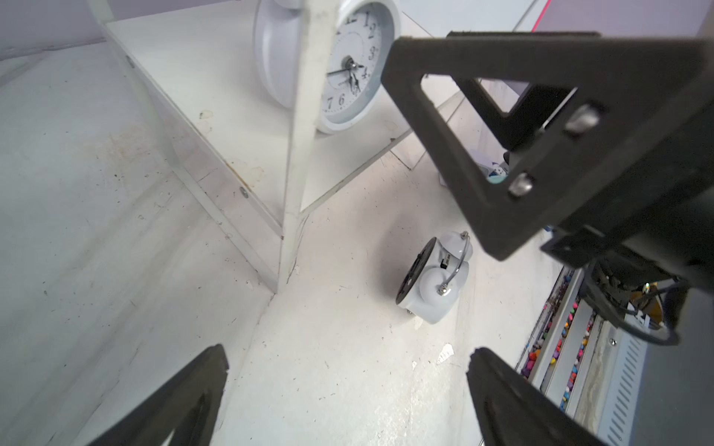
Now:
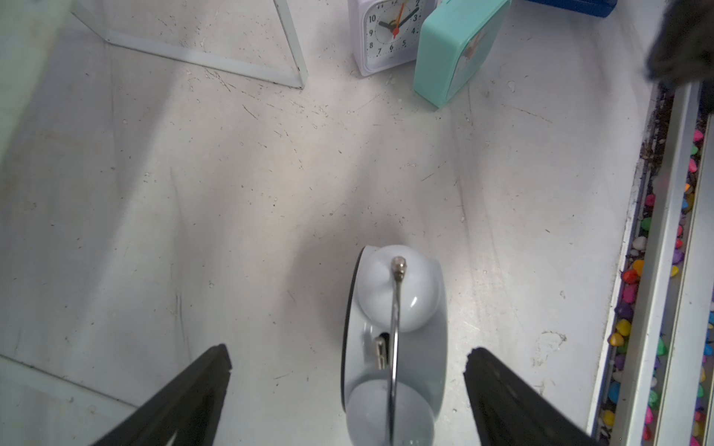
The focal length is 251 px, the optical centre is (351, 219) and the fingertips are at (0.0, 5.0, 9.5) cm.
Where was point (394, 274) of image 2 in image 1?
[465, 235]
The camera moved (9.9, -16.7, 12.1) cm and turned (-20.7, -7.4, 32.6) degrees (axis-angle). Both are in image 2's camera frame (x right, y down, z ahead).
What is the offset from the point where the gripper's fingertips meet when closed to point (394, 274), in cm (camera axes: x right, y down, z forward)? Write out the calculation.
In image 1: (465, 235)
Lens distortion: small
Without the rotation = (465, 235) rotated by (20.7, 7.4, -32.6) degrees = (480, 57)
Shift in y = 57 − 274 = -217 px
Pixels from centre = 57 − 219 = -162 px
Depth = (focal length × move down − pixels from centre × move ahead) / shift = (251 × (-16.7) − (-162) × 12.1) / (-217) = (-4191.7 − (-1960.2)) / (-217) = -2231.5 / (-217) = 10.3 cm
Right of the camera ≈ 1.8 cm
Down from the camera ≈ 2.1 cm
Offset = (right, down, depth) − fingertips = (1.8, 2.1, 10.3) − (0.0, 5.0, 9.5) = (1.8, -2.9, 0.8) cm
Would the fingertips close on that exact spot? no
